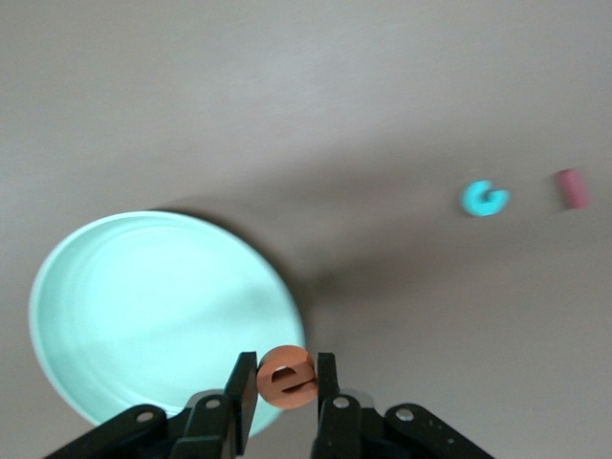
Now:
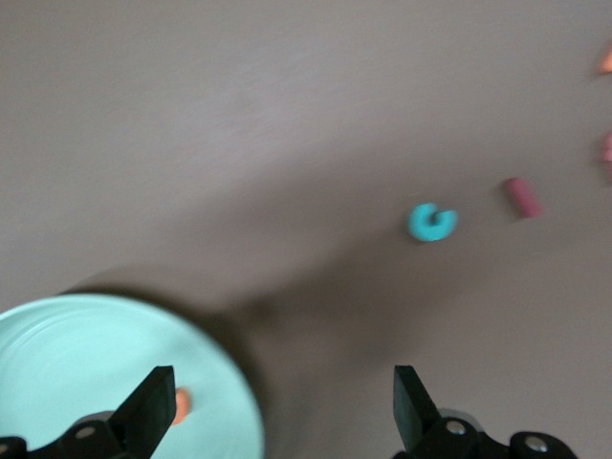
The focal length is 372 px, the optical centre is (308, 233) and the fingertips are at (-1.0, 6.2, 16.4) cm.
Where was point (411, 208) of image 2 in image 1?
[468, 183]
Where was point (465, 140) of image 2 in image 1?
[530, 127]
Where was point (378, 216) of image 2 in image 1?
[436, 185]
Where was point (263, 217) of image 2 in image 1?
[335, 170]
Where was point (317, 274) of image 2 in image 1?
[373, 229]
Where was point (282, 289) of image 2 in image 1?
[339, 239]
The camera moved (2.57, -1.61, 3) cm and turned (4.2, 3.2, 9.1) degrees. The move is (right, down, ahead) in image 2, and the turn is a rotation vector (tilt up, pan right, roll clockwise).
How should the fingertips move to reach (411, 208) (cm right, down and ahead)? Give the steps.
Match in image 1: (468, 183)
Lens distortion: small
Corrected for the turn = (468, 183) rotated by (-4.2, -3.2, -9.1) degrees = (435, 189)
Parallax in x = 435 - 411 = 24 px
Pixels from centre = 435 - 308 = 127 px
Depth = (focal length × move right - pixels from centre × move ahead) / parallax = (372 × 2.57 - 127 × 3) / 24 = (956.04 - 381) / 24 = 575.04 / 24 = 24.0 cm
Right of the camera = (x - centre x) × depth / focal length = (411 - 308) × 24.0 / 372 = 6.6 cm
Down from the camera = (y - centre y) × depth / focal length = (208 - 233) × 24.0 / 372 = -1.6 cm
From the fingertips = (right, down, depth) - fingertips = (6.6, -1.6, 24.0) - (-1.0, 6.2, 16.4) = (7.6, -7.8, 7.6) cm
If I closed now, would that point be between the fingertips? no
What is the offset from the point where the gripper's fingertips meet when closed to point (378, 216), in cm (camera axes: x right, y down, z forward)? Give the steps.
Match in image 1: (436, 185)
Lens distortion: small
Corrected for the turn = (436, 185) rotated by (-4.2, -3.2, -9.1) degrees = (406, 196)
Parallax in x = 406 - 378 = 28 px
Pixels from centre = 406 - 308 = 98 px
Depth = (focal length × move right - pixels from centre × move ahead) / parallax = (372 × 2.57 - 98 × 3) / 28 = (956.04 - 294) / 28 = 662.04 / 28 = 23.6 cm
Right of the camera = (x - centre x) × depth / focal length = (378 - 308) × 23.6 / 372 = 4.4 cm
Down from the camera = (y - centre y) × depth / focal length = (216 - 233) × 23.6 / 372 = -1.1 cm
From the fingertips = (right, down, depth) - fingertips = (4.4, -1.1, 23.6) - (-1.0, 6.2, 16.4) = (5.4, -7.3, 7.2) cm
If I closed now, would that point be between the fingertips? no
